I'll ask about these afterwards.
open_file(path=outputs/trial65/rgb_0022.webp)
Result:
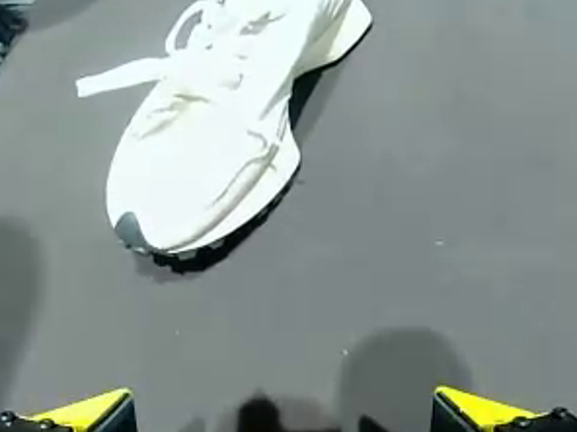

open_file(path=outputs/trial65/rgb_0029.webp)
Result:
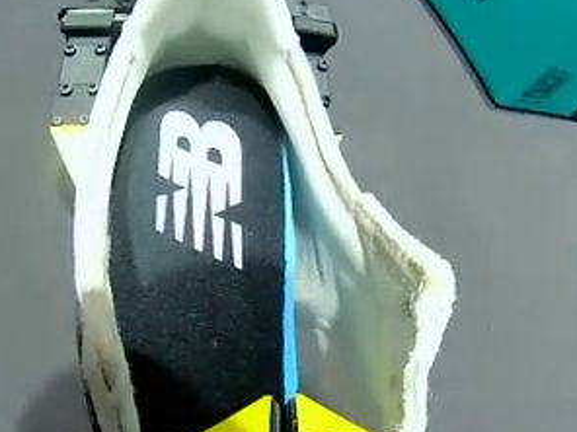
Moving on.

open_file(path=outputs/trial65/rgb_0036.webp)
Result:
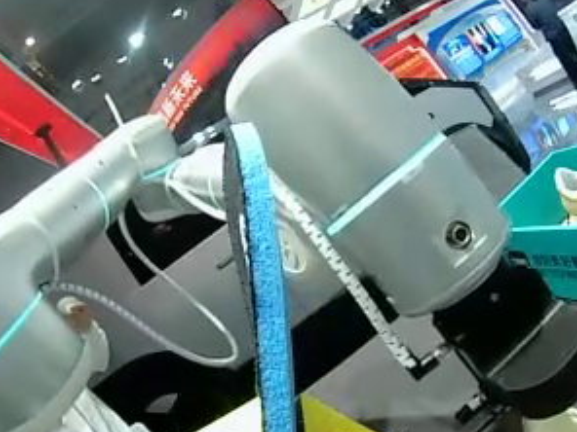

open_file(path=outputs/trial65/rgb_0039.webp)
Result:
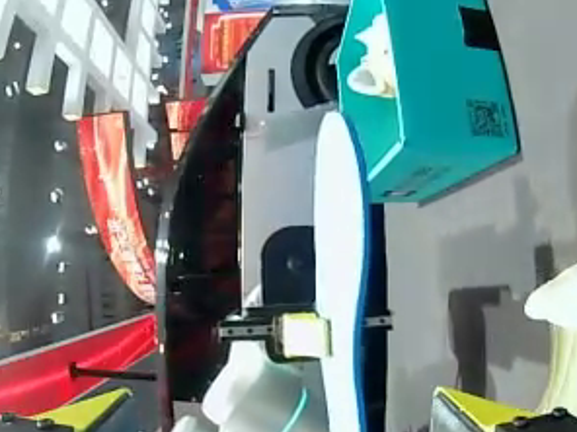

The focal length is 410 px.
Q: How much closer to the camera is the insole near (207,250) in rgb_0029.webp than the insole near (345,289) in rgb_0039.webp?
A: 9.0 centimeters
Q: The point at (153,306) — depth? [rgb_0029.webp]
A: about 10.9 centimeters
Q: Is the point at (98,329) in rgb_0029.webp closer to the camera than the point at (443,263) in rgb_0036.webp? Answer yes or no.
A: yes
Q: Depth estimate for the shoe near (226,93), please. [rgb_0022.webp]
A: about 23.2 centimeters
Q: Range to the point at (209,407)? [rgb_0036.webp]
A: about 243.9 centimeters
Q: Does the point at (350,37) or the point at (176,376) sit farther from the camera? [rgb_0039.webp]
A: the point at (176,376)
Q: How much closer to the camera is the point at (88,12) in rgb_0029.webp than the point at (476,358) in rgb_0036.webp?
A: 6.6 centimeters
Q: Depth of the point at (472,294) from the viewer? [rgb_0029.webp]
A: about 22.2 centimeters
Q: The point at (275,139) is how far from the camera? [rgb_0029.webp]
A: about 13.3 centimeters
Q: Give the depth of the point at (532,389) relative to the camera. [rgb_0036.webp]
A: about 17.7 centimeters
